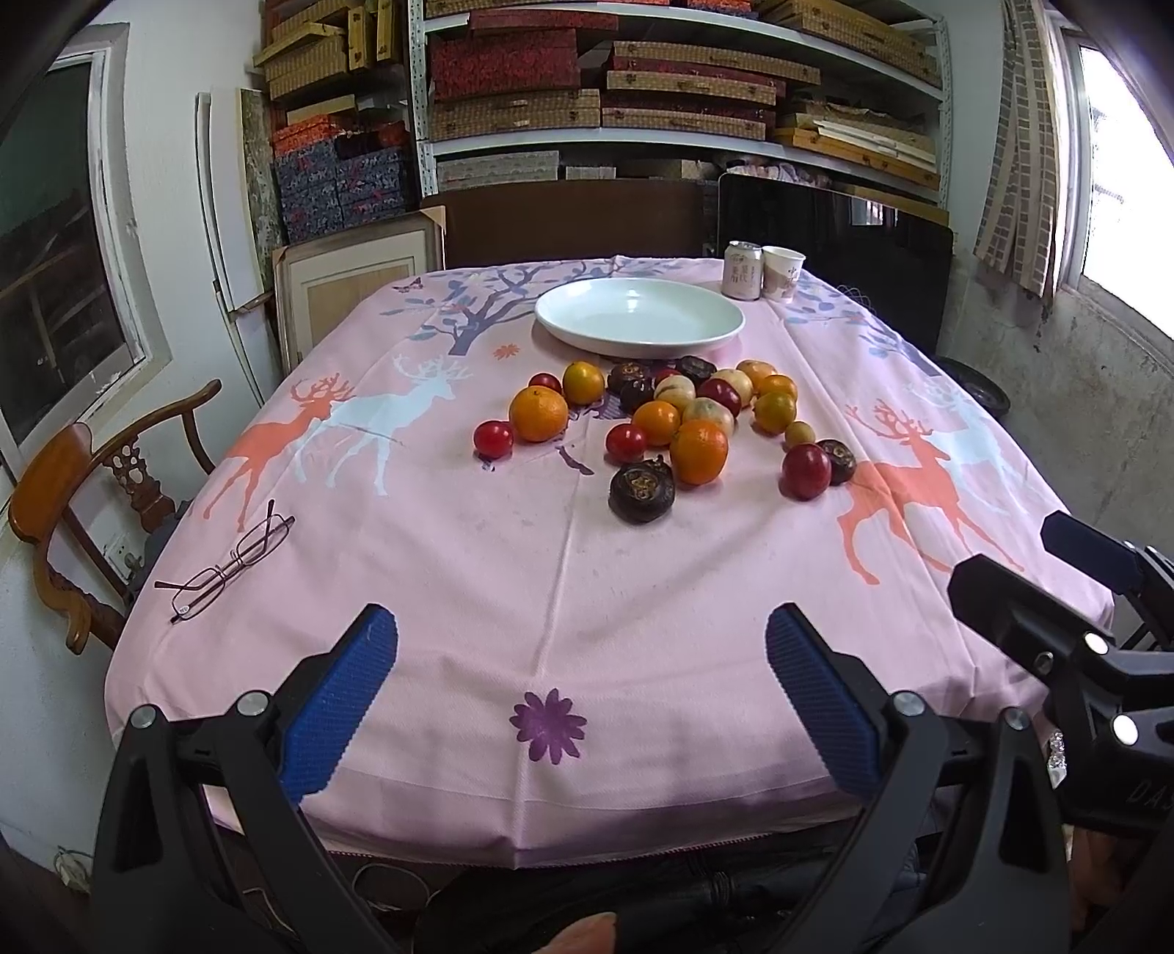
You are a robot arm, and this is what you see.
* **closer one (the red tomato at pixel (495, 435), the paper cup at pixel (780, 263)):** the red tomato
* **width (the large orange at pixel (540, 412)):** 5 centimeters
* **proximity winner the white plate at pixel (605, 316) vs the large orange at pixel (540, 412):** the large orange
